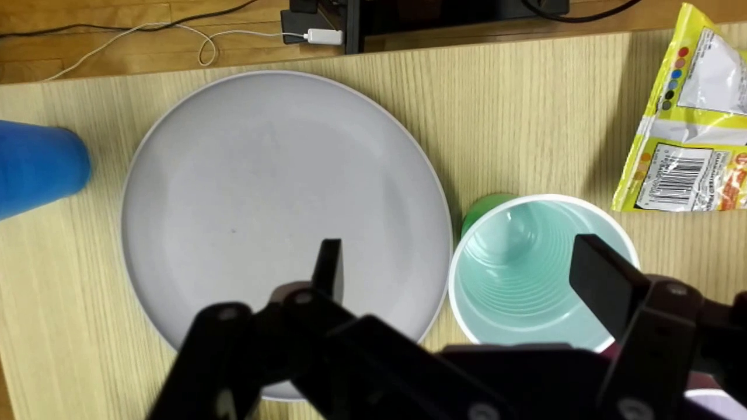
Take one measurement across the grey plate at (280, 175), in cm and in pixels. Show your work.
Physical size ≈ 25.7 cm
Edge pixels: (121, 213), (446, 202)
Size in the image = √((446 - 121)² + (213 - 202)²) = 325 px
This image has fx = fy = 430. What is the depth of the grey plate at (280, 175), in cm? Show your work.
Distance from the camera = focal length · physical size / size in the image = 430 · 25.7 / 325 = 34.0 cm
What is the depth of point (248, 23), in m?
1.002
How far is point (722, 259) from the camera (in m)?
0.313
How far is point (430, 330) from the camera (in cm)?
35.0
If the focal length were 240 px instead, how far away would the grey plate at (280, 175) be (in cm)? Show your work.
Distance from the camera = focal length · physical size / size in the image = 240 · 25.7 / 325 = 19.0 cm
